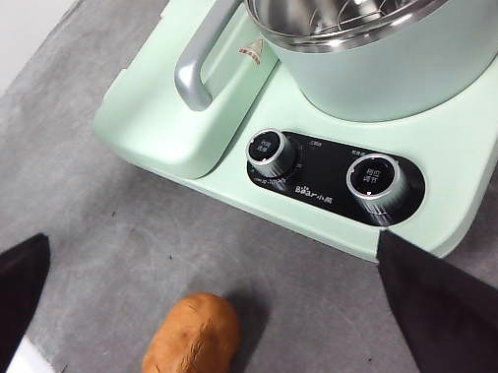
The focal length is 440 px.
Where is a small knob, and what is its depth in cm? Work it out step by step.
Location: (271, 154)
Endpoints: (254, 136), (289, 171)
Apparent size = √((289 − 254)² + (171 − 136)²) = 49 px
Physical size ≈ 3.8 cm
Distance from the camera = focal length × physical size ÷ apparent size = 440 × 3.8 ÷ 49 = 34.1 cm
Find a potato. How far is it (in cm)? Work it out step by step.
Location: (195, 343)
Endpoints: (155, 335), (239, 335)
Apparent size = 239 − 155 = 84 px
Physical size ≈ 6.2 cm
Distance from the camera = focal length × physical size ÷ apparent size = 440 × 6.2 ÷ 84 = 32.5 cm
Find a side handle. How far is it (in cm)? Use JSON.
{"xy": [188, 80], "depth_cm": 35.5}
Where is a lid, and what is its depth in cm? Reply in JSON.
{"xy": [315, 1], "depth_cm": 33.6}
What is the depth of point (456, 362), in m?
0.089
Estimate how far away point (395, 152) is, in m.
0.293
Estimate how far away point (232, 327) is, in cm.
32.3
